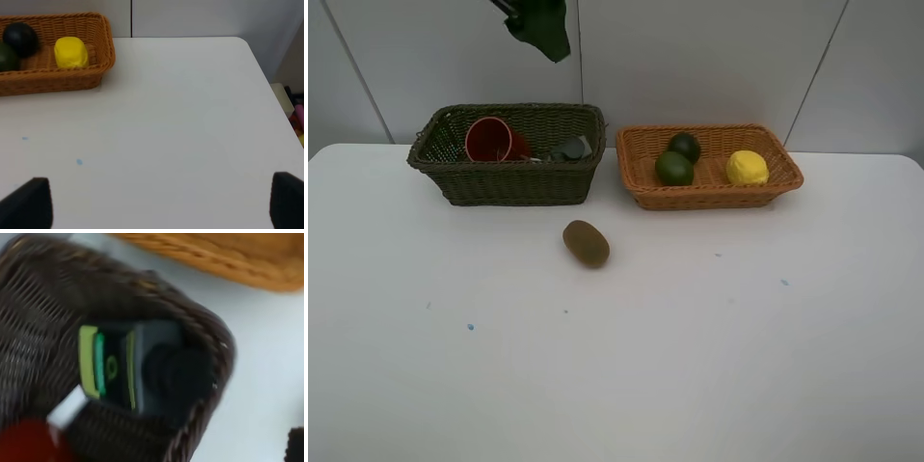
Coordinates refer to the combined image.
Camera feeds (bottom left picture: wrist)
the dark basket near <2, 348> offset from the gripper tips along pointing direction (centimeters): 25.9
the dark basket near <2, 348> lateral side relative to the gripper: left
